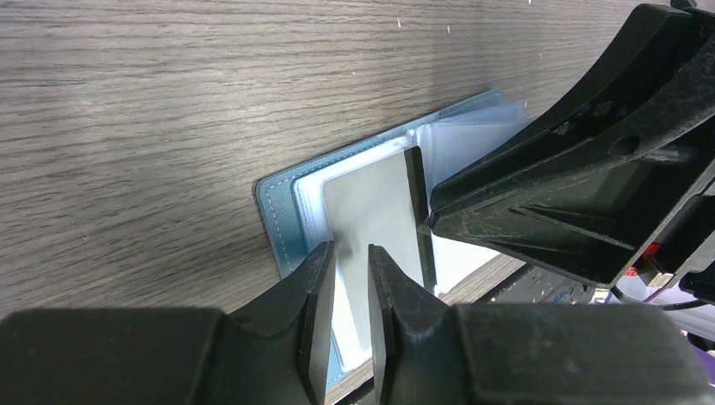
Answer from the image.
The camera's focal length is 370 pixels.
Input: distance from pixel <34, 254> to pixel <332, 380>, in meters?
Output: 0.127 meters
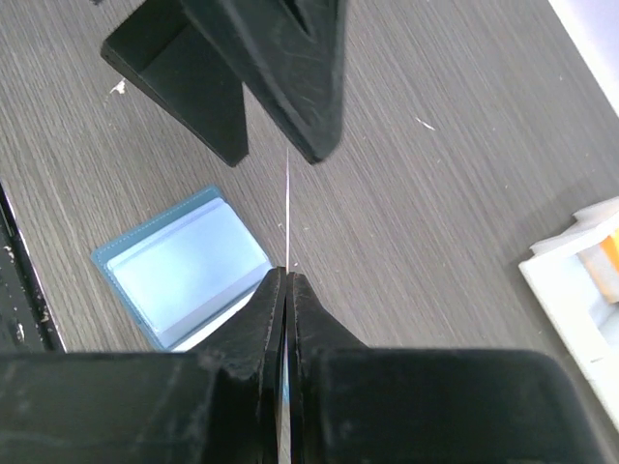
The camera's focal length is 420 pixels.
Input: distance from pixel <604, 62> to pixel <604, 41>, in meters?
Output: 0.028 meters
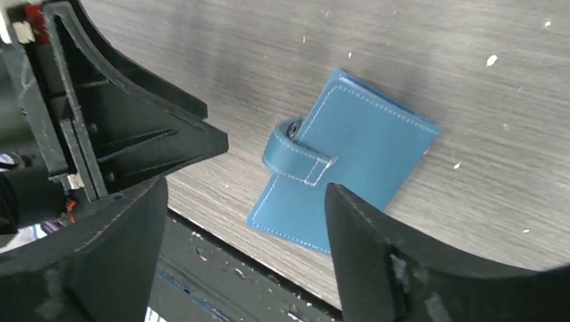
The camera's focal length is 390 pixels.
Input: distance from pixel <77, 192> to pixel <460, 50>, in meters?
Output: 0.367 meters
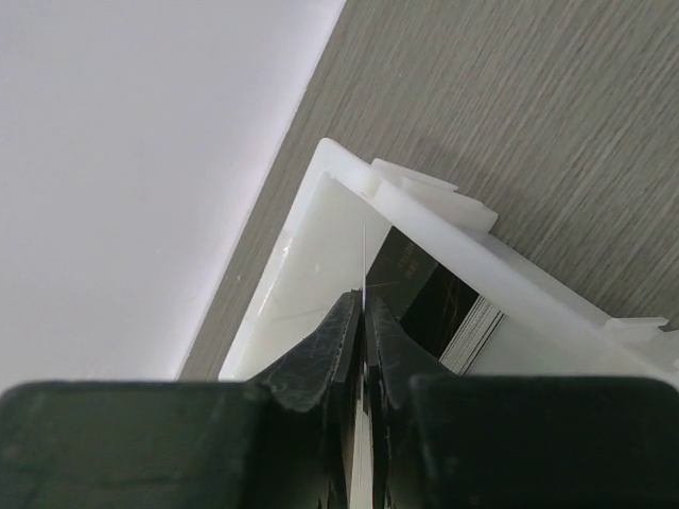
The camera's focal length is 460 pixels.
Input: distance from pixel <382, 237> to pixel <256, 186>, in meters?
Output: 0.173 meters
